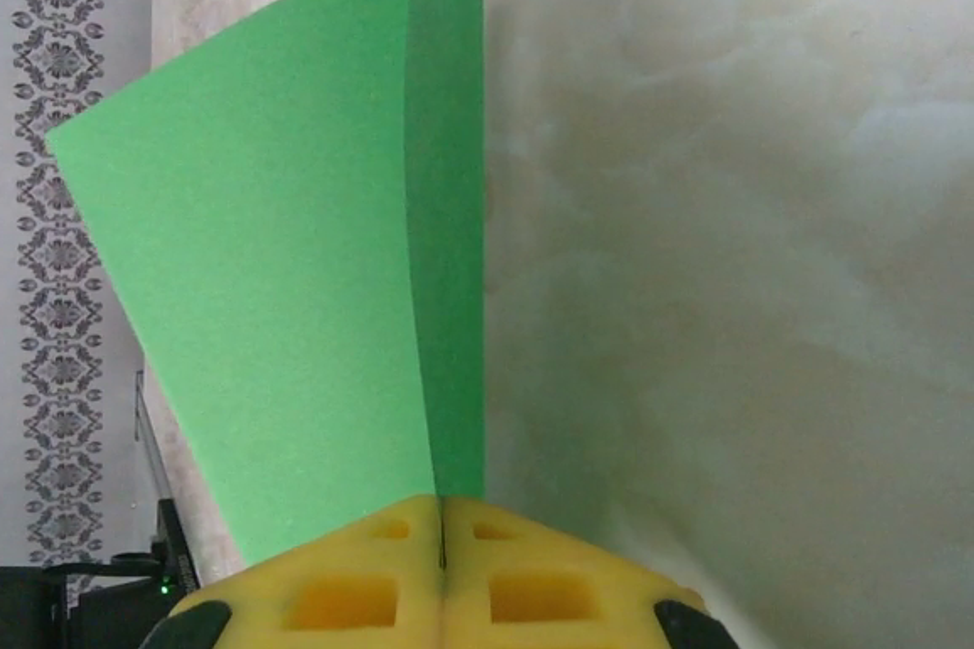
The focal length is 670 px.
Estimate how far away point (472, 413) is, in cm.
11.9
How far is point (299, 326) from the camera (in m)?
0.11
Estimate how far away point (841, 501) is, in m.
0.08
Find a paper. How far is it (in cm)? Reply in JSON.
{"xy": [235, 181], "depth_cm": 10.3}
